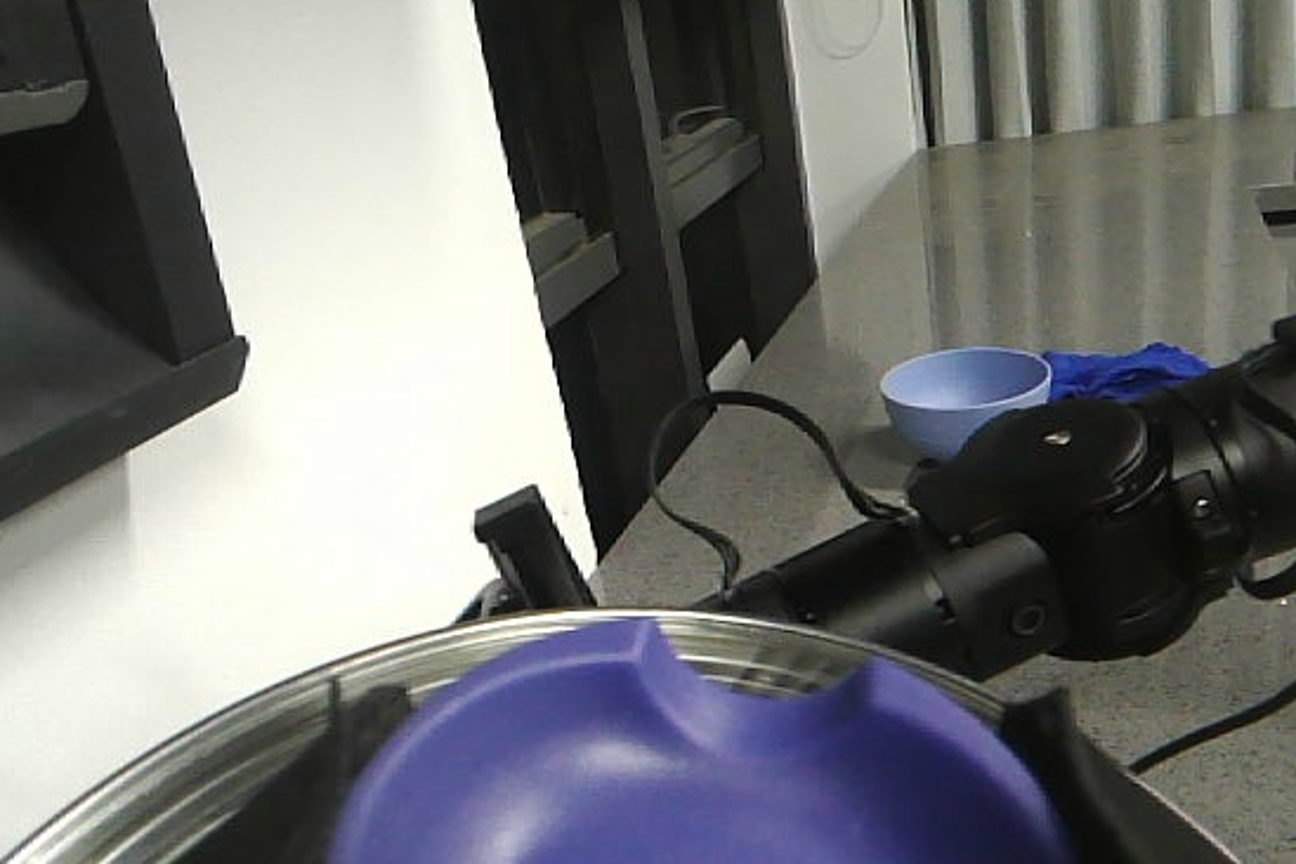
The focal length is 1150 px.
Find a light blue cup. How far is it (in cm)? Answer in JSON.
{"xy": [973, 381], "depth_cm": 104.6}
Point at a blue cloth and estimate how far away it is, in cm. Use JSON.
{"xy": [1082, 376], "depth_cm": 108.9}
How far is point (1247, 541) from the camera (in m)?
0.332
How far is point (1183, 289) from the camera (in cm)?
135.8
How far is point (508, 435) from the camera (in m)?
0.812
